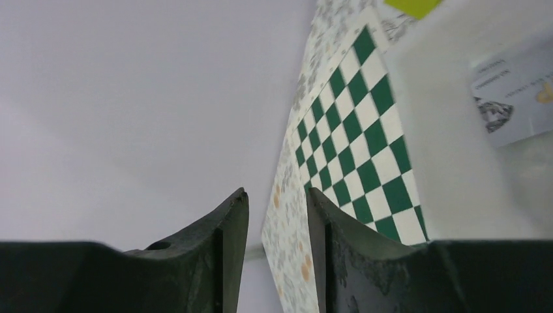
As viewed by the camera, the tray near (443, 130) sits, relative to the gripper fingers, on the right.
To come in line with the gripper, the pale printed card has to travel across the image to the left.
